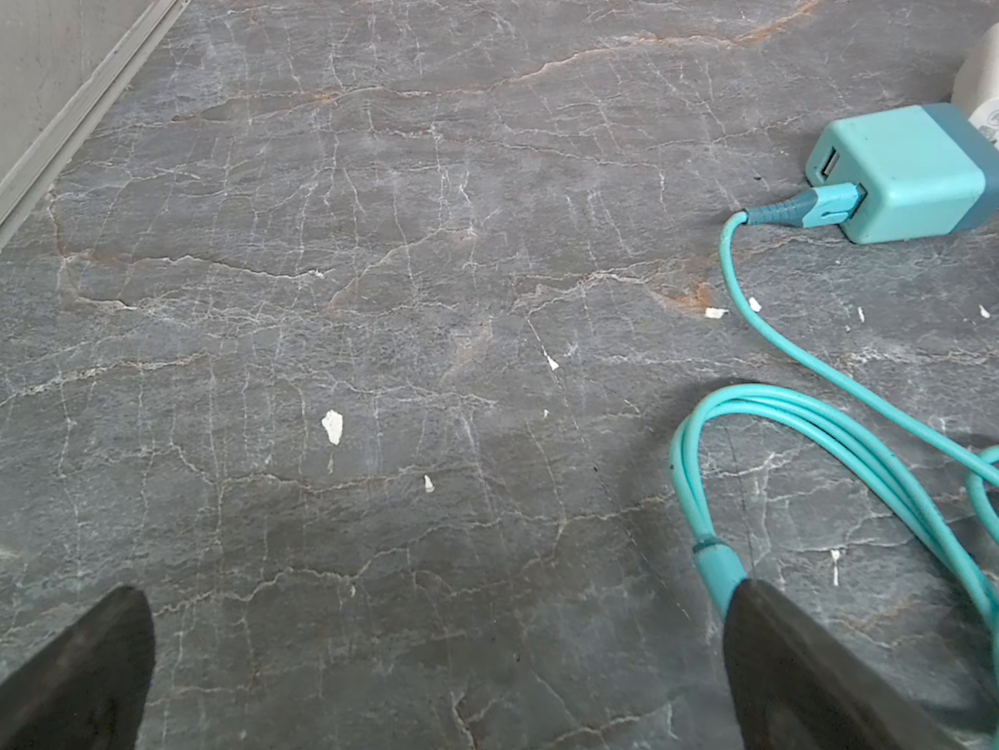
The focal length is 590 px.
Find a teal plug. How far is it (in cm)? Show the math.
Pixel: (930, 177)
Edge pixels: (899, 108), (923, 236)
Size in the image = sqrt((923 - 899)**2 + (236 - 108)**2) = 130 px
Real size ~ 4.5 cm
Depth = focal length * real size / size in the image = 590 * 4.5 / 130 = 20.4 cm
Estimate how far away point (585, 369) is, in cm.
18.6
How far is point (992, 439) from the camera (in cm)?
16.8
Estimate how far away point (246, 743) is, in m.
0.135
